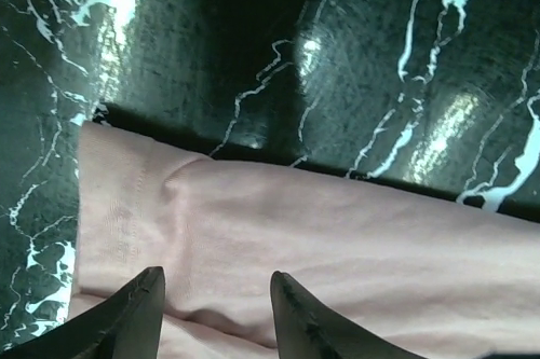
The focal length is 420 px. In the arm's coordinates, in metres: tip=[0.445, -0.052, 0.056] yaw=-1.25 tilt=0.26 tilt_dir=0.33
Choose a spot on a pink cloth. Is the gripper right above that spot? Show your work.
Pink cloth: pixel (457, 284)
Spot straight below the gripper: (218, 226)
Gap right in the image ~ 0.109 m
Gap up in the image ~ -0.028 m
Image right, in the arm's axes = (cos(yaw), sin(yaw)) = (cos(-1.25), sin(-1.25)) = (0.315, -0.949)
Image up, in the arm's axes = (-sin(yaw), cos(yaw)) = (0.949, 0.315)
Move = gap right * image right + gap up * image up = 0.109 * (0.315, -0.949) + (-0.028) * (0.949, 0.315) = (0.008, -0.112) m
Target = tip + move = (0.445, -0.052) + (0.008, -0.112) = (0.453, -0.164) m
Distance to move = sqrt(0.008**2 + (-0.112)**2) = 0.112 m
Lined up (within 0.02 m)? 0.112 >= 0.02, so no
